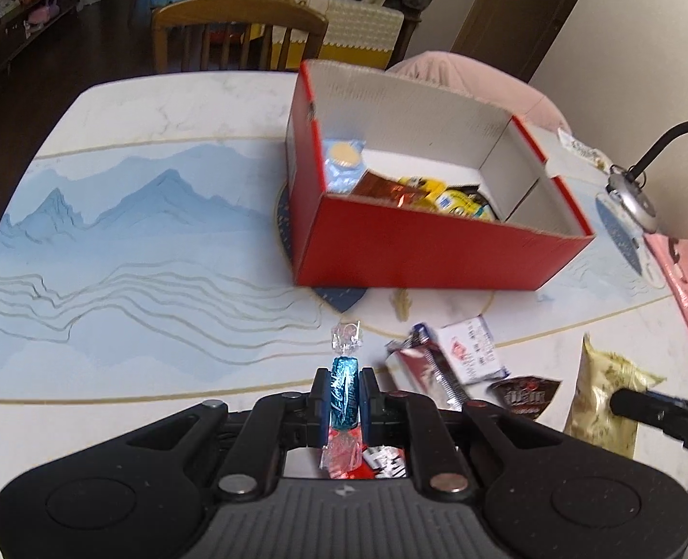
Prompt: What depth does the camera see the table at (122, 114) at in mm?
Response: 373 millimetres

Prompt: Depth ordering question: the wooden chair at (239, 10) in front of the spot at (84, 214) relative to the camera?
Response: No

Prompt: Tell me if the spot at (429, 455) is beyond 28 millimetres from the camera.
Response: Yes

Prompt: Camera distance of the spot at (225, 372) in mm?
Response: 247 millimetres

Prompt: closer one? the spot at (529, 124) / the spot at (305, 325)
Response: The spot at (305, 325)

